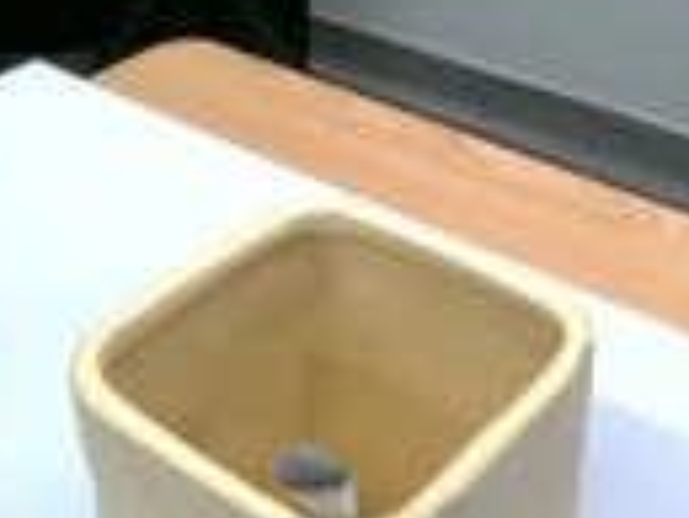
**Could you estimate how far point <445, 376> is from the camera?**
About 26.6 cm

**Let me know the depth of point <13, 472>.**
About 35.4 cm

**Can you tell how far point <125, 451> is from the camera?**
About 21.3 cm

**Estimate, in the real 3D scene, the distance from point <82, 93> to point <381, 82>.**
About 127.3 cm

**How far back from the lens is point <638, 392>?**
About 37.1 cm

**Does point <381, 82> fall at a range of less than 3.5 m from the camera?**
Yes

